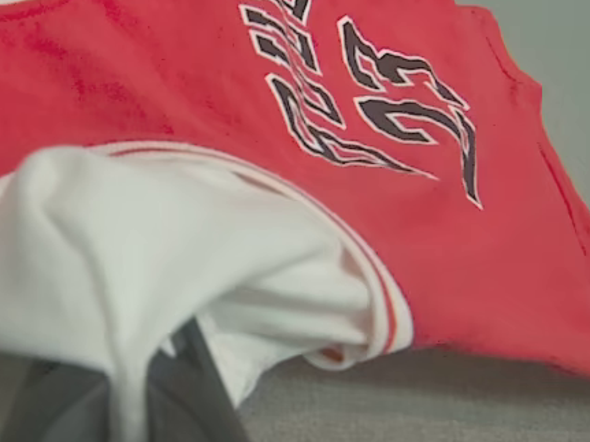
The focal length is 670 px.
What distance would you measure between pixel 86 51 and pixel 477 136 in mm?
247

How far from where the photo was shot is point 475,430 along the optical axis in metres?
0.278

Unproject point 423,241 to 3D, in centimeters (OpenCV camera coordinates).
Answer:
(4.9, 0.8, 29.1)

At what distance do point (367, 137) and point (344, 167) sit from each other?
34mm

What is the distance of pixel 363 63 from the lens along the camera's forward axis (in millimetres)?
335

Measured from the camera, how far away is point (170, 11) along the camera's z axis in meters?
0.246

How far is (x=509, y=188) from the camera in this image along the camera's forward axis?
391 mm

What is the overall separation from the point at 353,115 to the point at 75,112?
0.143 metres

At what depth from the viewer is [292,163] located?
0.818 ft

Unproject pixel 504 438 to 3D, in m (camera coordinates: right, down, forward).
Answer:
(0.080, 0.086, 0.290)

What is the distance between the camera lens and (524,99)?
48.4cm

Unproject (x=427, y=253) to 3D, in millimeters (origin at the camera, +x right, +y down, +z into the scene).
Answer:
(50, 13, 287)

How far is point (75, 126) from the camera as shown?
0.619ft

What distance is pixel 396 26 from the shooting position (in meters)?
0.386

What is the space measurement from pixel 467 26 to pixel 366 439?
329 millimetres

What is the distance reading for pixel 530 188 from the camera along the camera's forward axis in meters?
0.415
